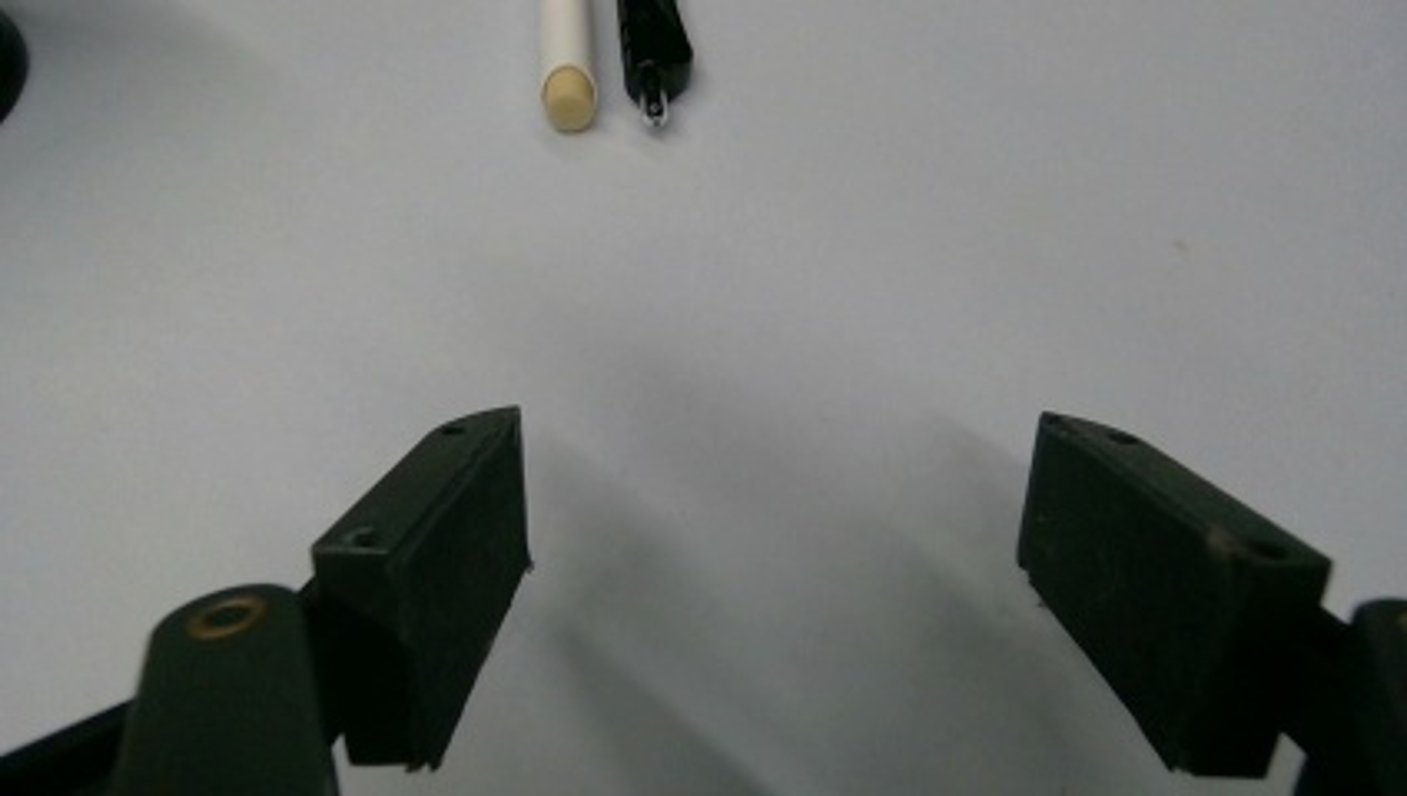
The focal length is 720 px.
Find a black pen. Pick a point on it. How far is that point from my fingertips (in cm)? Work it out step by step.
Where the fingertips would meet: at (759, 439), depth ≈ 11.2 cm
Black pen: at (655, 58), depth ≈ 16.0 cm
Forward = object depth - fingertip depth = 16.0 - 11.2 = 4.8 cm
Right of the fingertips ≈ -1.9 cm
Down from the fingertips ≈ -8.2 cm
Straight-line distance = √(forward² + right² + down²) = √(4.8² + (-1.9)² + (-8.2)²) = 9.7 cm
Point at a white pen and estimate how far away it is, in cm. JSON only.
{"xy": [565, 64], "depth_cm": 15.5}
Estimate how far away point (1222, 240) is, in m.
0.15
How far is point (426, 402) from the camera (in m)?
0.13
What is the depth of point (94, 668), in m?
0.11
